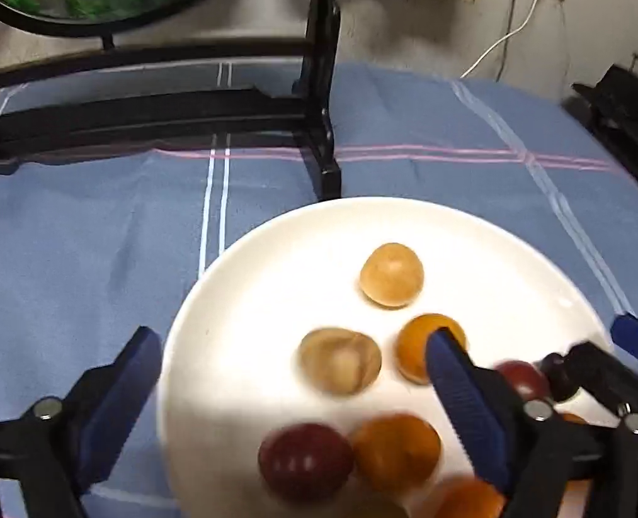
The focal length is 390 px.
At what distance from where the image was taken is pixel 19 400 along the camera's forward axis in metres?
0.150

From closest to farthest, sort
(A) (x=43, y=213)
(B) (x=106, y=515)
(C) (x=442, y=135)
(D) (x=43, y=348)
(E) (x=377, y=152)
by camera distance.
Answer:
(B) (x=106, y=515) < (D) (x=43, y=348) < (A) (x=43, y=213) < (E) (x=377, y=152) < (C) (x=442, y=135)

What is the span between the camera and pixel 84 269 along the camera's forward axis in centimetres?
21.4

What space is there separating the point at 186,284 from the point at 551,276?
0.778ft

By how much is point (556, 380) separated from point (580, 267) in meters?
0.140

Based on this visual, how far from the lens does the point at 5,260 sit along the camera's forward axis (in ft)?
0.686

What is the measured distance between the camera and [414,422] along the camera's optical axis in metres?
0.148

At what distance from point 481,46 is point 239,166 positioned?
0.927 metres

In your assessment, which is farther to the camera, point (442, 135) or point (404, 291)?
point (442, 135)

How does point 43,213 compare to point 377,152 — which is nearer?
point 43,213

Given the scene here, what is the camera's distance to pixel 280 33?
2.709ft

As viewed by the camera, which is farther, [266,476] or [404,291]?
[404,291]

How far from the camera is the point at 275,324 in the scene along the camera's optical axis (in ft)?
0.682

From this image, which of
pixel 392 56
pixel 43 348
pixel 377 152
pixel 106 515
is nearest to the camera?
pixel 106 515

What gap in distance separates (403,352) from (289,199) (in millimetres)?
159

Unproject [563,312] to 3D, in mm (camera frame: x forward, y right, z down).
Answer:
(217, 161, 38)

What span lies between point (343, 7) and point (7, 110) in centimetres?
78.0

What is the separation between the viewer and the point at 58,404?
69 millimetres

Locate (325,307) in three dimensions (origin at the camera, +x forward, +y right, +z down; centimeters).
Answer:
(22.1, 0.4, 2.8)

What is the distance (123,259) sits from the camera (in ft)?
0.741

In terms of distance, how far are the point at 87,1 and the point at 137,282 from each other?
21.0 cm

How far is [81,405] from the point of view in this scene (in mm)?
70

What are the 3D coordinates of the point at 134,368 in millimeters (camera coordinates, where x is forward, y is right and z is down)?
(90, -48, 30)
